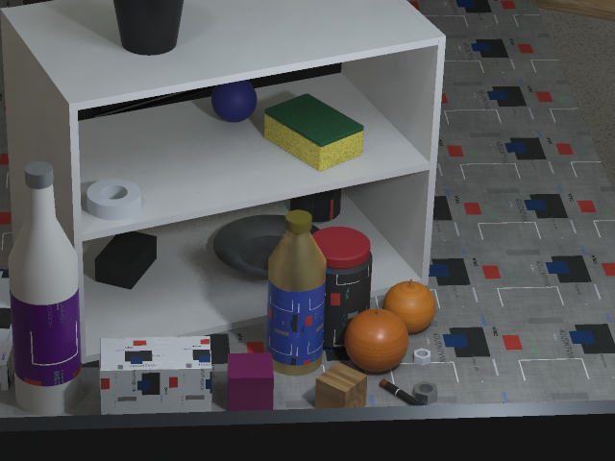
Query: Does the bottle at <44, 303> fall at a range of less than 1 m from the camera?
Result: no
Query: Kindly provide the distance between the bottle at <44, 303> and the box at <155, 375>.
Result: 0.15 m
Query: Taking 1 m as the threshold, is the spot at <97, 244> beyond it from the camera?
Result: yes
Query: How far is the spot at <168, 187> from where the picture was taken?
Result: 2.41 m
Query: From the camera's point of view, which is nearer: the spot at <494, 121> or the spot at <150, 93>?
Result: the spot at <150, 93>
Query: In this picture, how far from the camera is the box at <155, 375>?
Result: 2.27 m
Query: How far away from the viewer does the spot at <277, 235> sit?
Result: 2.63 m
